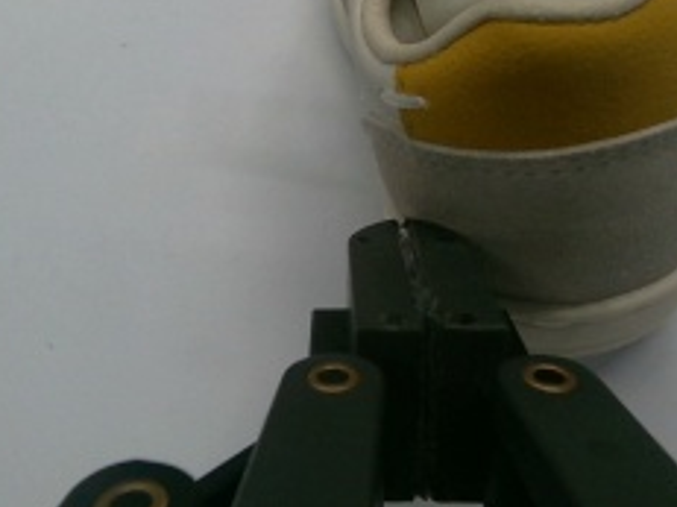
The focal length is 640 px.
Q1. Verify: the spot at [435, 282] has smaller depth from the camera than the spot at [130, 57]. Answer yes or no.
A1. Yes.

Q2. Is the spot at [279, 92] or is the spot at [449, 370] the farther one from the camera?
A2. The spot at [279, 92].

Q3. Quick one: depth of the spot at [189, 232]?
A3. Around 6.2 inches.

Q4. Find the distance between the spot at [159, 133] and the camera.
A4. Around 7.0 inches.

Q5. what depth is the spot at [464, 112] at
A5. Around 3.2 inches.

Q6. What's the spatial distance between the spot at [449, 370] and the spot at [159, 133]?
A6. Around 5.2 inches.

